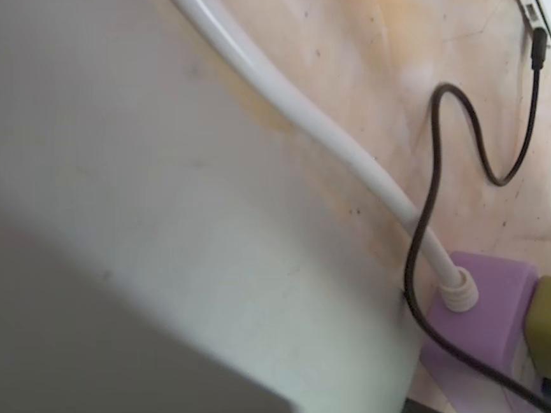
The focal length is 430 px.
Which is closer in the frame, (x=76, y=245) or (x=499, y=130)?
(x=76, y=245)

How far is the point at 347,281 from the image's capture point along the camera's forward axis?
106 millimetres

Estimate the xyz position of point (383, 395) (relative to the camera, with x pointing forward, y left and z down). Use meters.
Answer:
(0.123, -0.033, 0.053)

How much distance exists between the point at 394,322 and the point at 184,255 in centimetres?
7.6

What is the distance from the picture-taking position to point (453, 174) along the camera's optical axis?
172 millimetres

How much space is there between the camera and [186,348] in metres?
0.074

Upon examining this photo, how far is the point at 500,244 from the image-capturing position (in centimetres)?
21.6

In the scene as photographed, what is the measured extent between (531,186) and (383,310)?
17.9 cm

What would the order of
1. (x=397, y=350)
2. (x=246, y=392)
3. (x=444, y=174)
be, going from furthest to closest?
(x=444, y=174), (x=397, y=350), (x=246, y=392)

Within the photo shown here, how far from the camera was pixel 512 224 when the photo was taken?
0.740ft

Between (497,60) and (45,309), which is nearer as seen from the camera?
(45,309)

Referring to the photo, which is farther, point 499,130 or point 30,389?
point 499,130

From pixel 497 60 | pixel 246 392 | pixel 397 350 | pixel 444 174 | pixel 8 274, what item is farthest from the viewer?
pixel 497 60

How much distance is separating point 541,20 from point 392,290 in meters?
0.168

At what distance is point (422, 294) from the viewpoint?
159 millimetres

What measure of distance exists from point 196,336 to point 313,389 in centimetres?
3.9

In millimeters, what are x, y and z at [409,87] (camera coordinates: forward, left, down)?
(145, -46, -37)

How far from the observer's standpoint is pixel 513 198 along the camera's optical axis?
0.738 ft

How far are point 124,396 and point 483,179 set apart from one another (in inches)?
7.12

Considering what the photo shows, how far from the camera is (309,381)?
0.098m

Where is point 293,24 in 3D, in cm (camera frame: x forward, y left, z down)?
(10.7, -0.5, -4.1)

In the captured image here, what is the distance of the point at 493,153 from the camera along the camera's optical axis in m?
0.200
